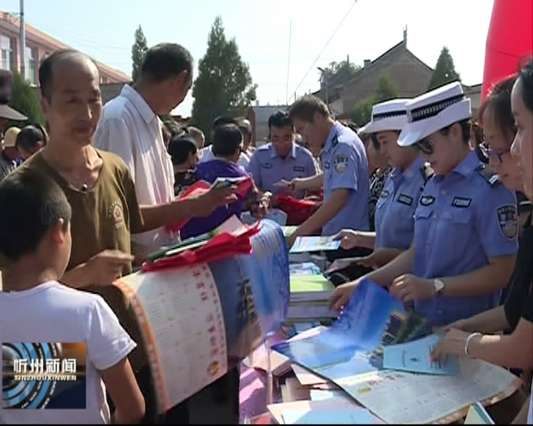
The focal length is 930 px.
How far is the spot at <275, 279> to the informational leaflet at <209, 313>, in meters?

~0.37 m.

Could you check if the spot at <42, 234> is closer to the camera than 6.1 m? (Y/N)

Y.

does the informational leaflet at <209, 313> sit closer to the lens than the woman wearing eyeglasses at <451, 220> does
(Y/N)

Y.

From the red cloth bag at <207, 251>, how far is the woman wearing eyeglasses at <451, 220>, in meters?

~0.87 m.

